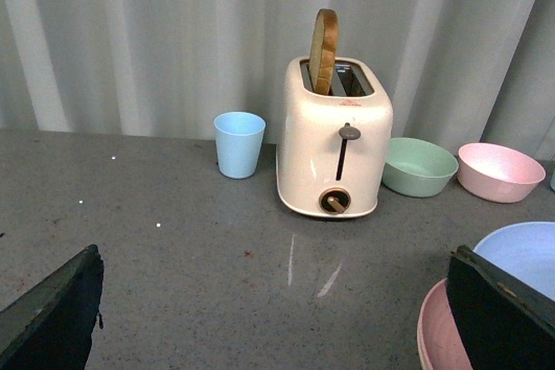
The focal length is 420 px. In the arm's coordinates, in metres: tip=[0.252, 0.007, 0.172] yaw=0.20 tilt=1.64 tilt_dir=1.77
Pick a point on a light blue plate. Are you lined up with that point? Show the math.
Light blue plate: at (535, 251)
Spot straight below the gripper: below the image
Offset right in the image ≈ 0.305 m
Offset up in the image ≈ 0.260 m
Image right, in the arm's axes = (cos(yaw), sin(yaw)) = (cos(0.20), sin(0.20)) = (0.980, 0.199)
Image up, in the arm's axes = (-sin(yaw), cos(yaw)) = (-0.199, 0.980)
Move = offset right · image right + offset up · image up = 0.305 · (0.980, 0.199) + 0.260 · (-0.199, 0.980) = (0.247, 0.315) m
New position = tip + move = (0.252, 0.007) + (0.247, 0.315) = (0.499, 0.322) m
Distance to move = √(0.247² + 0.315²) = 0.400 m
Lined up (within 0.02 m)? 0.400 ≥ 0.02, so no
